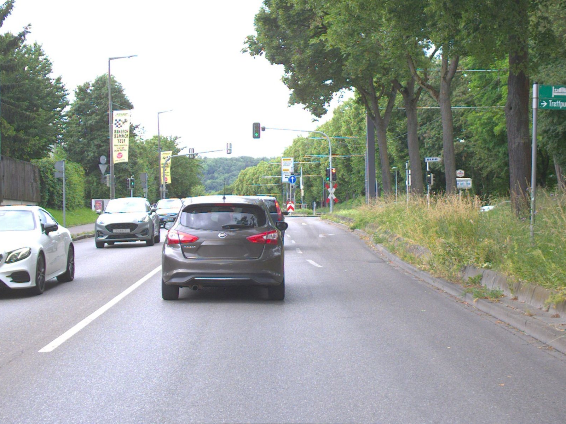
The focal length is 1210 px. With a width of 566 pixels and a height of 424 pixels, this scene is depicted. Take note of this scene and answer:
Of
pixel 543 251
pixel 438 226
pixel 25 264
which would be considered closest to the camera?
pixel 543 251

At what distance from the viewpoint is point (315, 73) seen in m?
42.6

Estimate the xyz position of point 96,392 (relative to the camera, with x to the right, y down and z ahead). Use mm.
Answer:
(-1449, 1392, 9395)

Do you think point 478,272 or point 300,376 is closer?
point 300,376

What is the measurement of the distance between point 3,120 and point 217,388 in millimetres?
50884

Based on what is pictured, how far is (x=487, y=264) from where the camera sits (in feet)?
63.1

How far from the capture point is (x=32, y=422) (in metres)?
8.12

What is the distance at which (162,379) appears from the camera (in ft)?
33.0

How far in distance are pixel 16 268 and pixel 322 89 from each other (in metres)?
28.8

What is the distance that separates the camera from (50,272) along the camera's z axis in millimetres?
19350

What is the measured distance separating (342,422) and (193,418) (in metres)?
1.03

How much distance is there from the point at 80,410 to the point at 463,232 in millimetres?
12793

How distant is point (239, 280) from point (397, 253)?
1381 cm

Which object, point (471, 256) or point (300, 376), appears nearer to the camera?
point (300, 376)

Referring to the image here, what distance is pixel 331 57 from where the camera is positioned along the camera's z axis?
139 ft

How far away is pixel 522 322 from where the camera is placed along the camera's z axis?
46.2 feet

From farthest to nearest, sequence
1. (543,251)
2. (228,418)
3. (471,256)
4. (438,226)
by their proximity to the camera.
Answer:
(438,226), (471,256), (543,251), (228,418)

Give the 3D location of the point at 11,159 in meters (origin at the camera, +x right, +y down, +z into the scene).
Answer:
(-12.72, -2.46, 56.64)

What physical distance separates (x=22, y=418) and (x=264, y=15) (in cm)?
3774

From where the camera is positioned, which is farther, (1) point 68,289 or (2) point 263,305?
(1) point 68,289

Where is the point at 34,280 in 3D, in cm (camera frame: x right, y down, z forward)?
(-393, 108, 1917)

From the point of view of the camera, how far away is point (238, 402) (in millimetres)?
8921

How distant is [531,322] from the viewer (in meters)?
13.8
